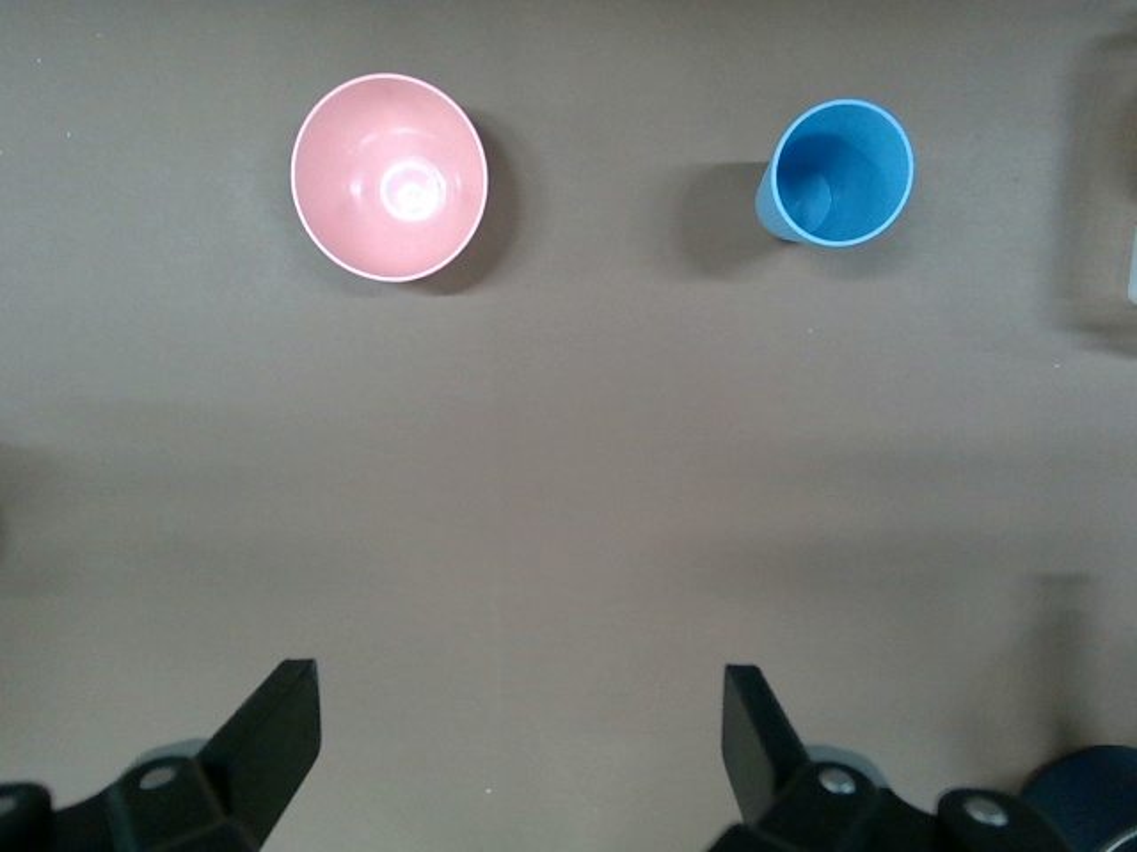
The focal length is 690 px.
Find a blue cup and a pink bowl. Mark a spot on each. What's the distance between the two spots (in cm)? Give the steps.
Blue cup: at (835, 187), depth ≈ 48.8 cm
Pink bowl: at (388, 158), depth ≈ 50.1 cm
Gap in the image plane ≈ 32.4 cm
Depth gap = 50.1 - 48.8 = 1.3 cm
Distance = sqrt(gap in the image plane^2 + depth gap^2) = sqrt(32.4^2 + 1.3^2) = 32.4 cm
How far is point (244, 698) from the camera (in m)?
0.592
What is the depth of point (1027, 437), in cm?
52.3
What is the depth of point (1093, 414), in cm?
51.8
